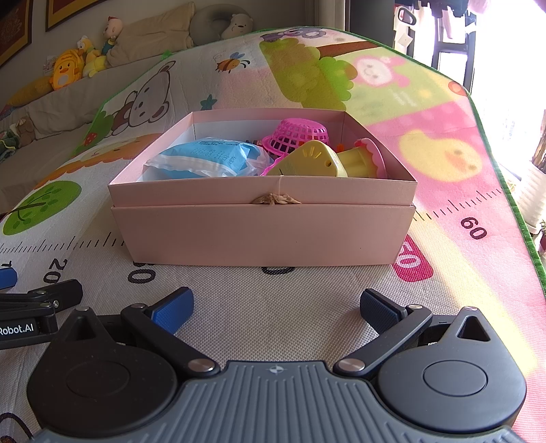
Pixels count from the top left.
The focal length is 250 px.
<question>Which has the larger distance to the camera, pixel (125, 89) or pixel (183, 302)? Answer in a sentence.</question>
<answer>I'd go with pixel (125, 89).</answer>
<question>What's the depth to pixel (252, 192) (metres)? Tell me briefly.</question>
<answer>Looks like 0.140 meters.</answer>
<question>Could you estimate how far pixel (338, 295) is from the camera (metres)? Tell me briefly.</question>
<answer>Roughly 0.156 meters from the viewpoint.</answer>
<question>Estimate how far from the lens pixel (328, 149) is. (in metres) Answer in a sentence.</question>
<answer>I'd estimate 0.150 meters.</answer>
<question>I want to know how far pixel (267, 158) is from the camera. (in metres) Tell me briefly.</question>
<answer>Estimated at 0.220 meters.</answer>
